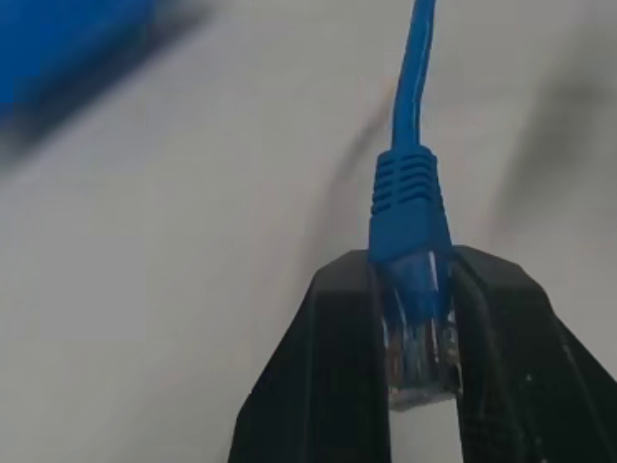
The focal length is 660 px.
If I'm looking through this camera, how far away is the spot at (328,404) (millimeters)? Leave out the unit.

65

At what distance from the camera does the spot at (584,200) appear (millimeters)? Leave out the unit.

207

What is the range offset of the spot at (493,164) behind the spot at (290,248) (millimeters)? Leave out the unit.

34

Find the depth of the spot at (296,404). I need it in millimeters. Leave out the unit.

66

